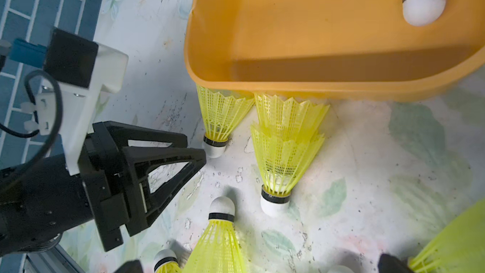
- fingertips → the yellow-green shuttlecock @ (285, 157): 102 millimeters
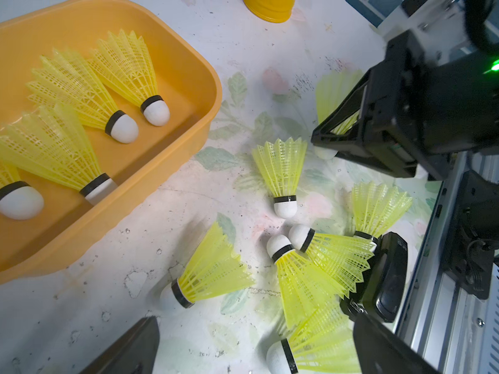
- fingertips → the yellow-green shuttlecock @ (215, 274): 87 millimeters
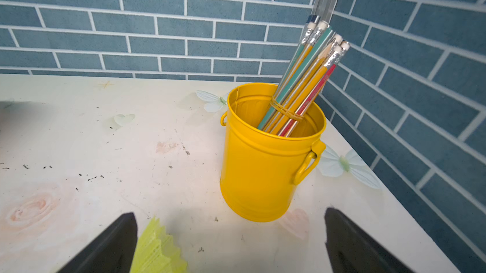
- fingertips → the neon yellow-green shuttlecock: 131 millimeters
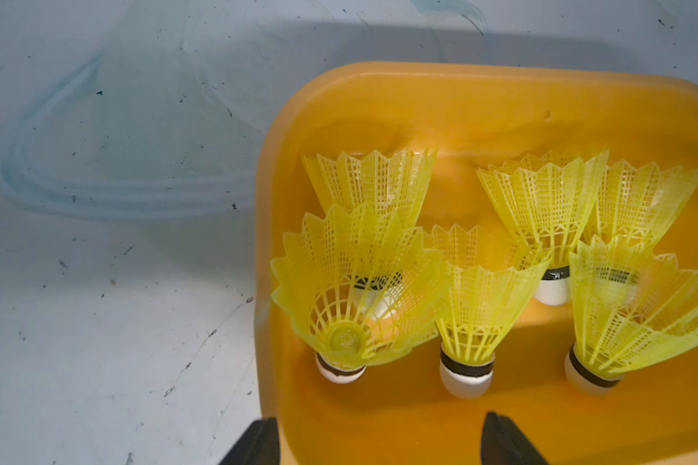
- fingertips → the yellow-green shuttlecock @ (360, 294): 77 millimeters
